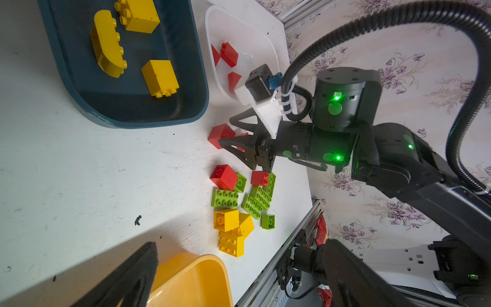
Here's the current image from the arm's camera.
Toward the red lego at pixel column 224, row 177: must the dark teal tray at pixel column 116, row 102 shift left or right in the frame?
right
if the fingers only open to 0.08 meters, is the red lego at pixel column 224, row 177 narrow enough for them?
Yes.
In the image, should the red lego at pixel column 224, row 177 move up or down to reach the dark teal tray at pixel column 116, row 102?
up
